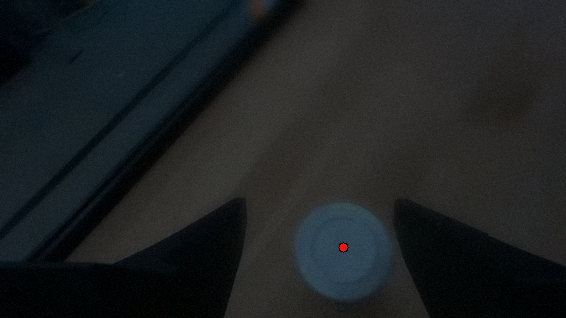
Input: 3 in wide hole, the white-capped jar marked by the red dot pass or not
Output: Yes
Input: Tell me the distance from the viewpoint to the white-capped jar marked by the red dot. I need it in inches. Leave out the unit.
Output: 5.2
